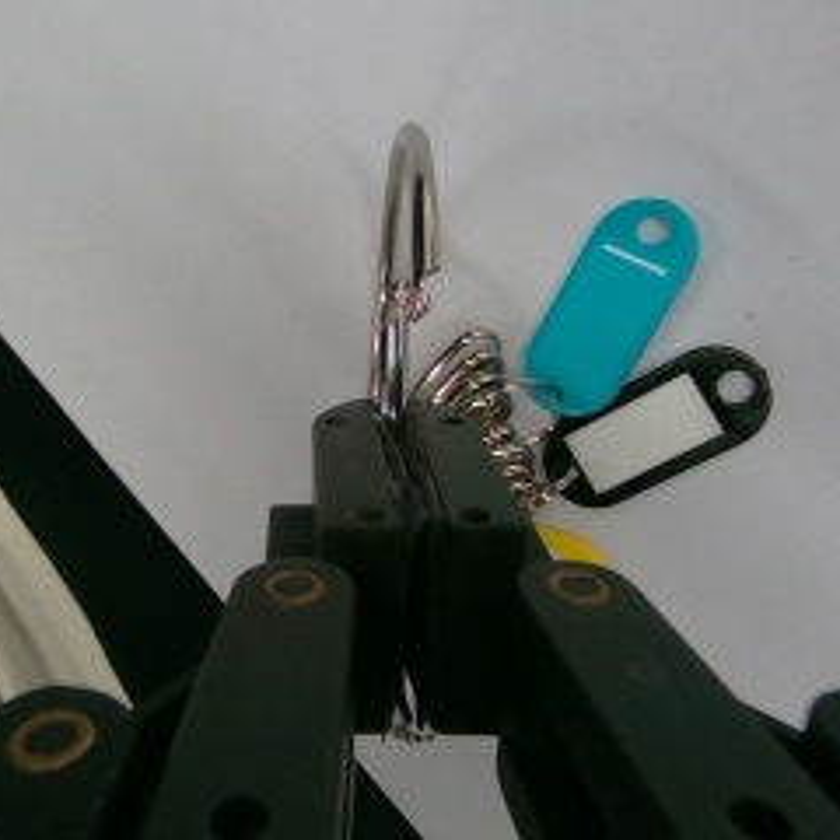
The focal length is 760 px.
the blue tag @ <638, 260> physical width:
2 cm
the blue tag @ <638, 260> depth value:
15 cm
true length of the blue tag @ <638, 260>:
5 cm
